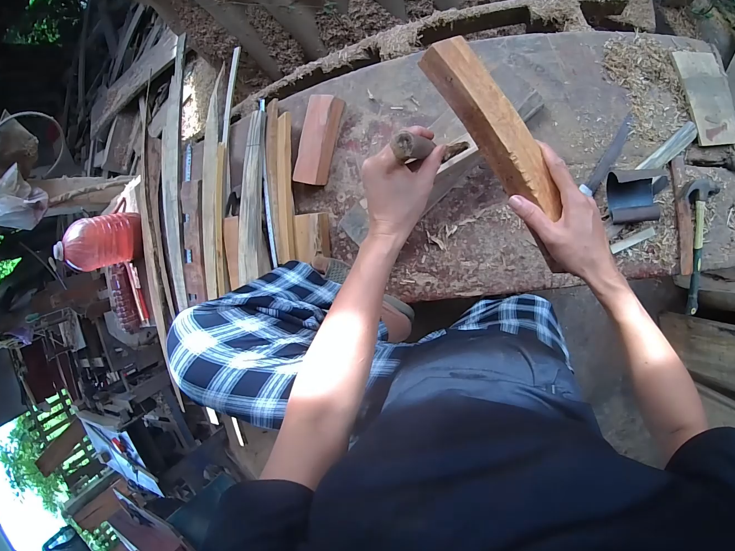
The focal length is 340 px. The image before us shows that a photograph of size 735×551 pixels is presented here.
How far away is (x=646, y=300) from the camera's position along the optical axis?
952mm

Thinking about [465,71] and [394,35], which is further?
[394,35]

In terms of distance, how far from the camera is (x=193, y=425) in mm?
1798

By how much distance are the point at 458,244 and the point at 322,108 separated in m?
0.368

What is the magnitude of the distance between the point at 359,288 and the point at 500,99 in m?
0.244

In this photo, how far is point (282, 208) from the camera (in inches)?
26.67

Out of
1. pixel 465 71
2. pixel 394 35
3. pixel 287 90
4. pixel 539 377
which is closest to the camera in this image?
pixel 465 71

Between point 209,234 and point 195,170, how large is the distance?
0.188 metres

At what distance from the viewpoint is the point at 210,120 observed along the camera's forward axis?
2.363 feet

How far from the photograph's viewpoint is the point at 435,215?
60.2cm

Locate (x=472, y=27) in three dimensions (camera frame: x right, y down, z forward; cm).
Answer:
(20.4, -56.1, 58.7)

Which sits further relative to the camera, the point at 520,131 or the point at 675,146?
the point at 675,146

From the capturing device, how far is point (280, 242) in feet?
2.319

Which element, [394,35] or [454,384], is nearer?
[454,384]

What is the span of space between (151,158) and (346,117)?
26.56 inches

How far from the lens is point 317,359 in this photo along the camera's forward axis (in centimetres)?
32.8

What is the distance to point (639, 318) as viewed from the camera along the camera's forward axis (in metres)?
0.254

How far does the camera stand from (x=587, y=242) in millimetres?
279

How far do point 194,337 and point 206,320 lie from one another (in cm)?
2.6

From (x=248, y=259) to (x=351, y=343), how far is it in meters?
0.466

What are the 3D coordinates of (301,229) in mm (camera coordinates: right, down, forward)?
(-134, -92, 672)

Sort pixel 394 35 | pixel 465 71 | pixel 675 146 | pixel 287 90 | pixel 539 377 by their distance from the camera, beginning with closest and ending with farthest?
pixel 465 71
pixel 539 377
pixel 675 146
pixel 394 35
pixel 287 90

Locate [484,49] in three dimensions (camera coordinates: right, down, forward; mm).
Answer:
(192, -418, 493)
